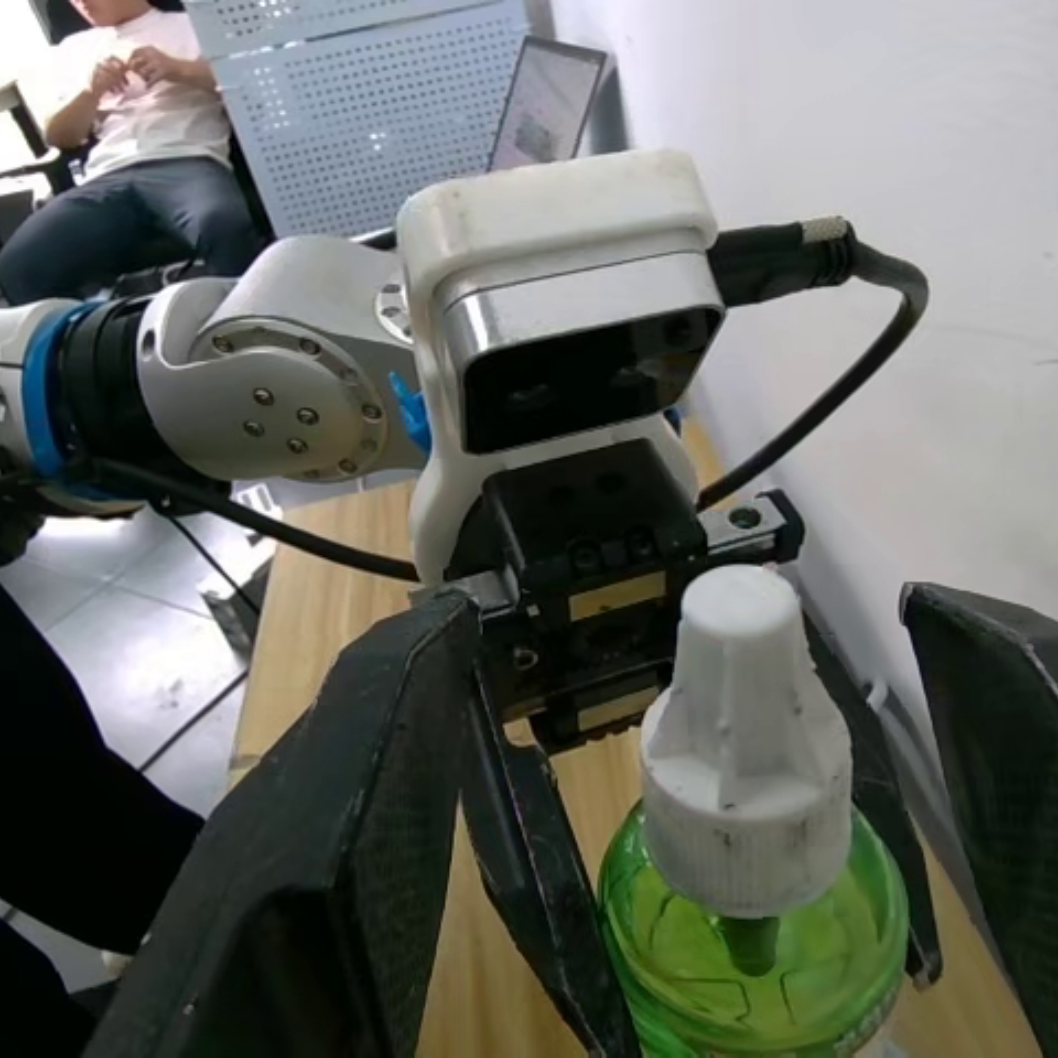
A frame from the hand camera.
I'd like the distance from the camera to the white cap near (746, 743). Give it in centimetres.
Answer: 9.5 centimetres
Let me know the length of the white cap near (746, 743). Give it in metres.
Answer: 0.041 metres
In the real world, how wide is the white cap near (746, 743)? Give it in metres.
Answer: 0.024 metres
